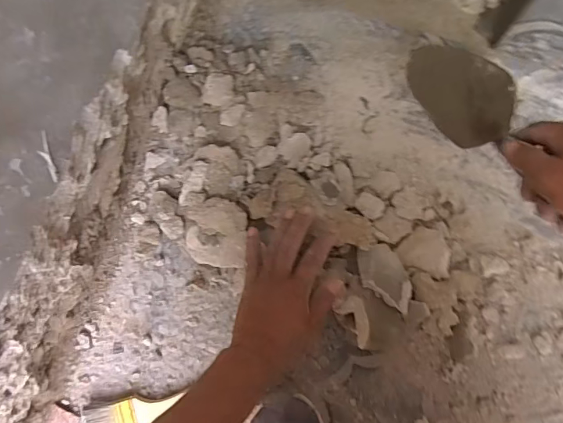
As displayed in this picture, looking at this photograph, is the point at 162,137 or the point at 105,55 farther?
the point at 162,137

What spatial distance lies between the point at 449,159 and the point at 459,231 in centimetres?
9.8

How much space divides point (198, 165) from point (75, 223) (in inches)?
6.17

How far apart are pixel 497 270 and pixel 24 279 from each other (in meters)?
0.52

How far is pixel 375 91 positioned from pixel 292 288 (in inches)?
11.35

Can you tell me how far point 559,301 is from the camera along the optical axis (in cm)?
53.2

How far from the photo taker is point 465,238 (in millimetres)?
544

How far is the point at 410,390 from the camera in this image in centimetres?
54.0

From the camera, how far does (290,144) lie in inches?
21.91

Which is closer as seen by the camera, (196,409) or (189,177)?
(196,409)

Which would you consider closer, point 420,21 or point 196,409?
point 196,409

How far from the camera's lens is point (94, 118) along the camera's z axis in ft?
1.36

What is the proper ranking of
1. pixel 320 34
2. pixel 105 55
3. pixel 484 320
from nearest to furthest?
pixel 105 55
pixel 484 320
pixel 320 34

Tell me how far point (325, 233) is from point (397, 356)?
0.19 m

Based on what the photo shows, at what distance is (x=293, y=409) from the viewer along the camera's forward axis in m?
0.51

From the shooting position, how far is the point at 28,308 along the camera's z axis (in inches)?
16.97

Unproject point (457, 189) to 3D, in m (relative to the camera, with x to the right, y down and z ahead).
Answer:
(0.228, -0.028, 0.551)

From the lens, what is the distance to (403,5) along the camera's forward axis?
0.58 meters

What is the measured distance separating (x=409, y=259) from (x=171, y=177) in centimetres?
32.8

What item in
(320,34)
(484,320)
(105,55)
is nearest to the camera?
(105,55)

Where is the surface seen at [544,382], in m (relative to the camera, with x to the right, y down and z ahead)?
(0.322, 0.208, 0.526)

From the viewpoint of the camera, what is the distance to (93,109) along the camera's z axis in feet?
1.33

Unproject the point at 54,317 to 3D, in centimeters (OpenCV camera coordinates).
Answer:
(-26.3, 12.2, 52.4)
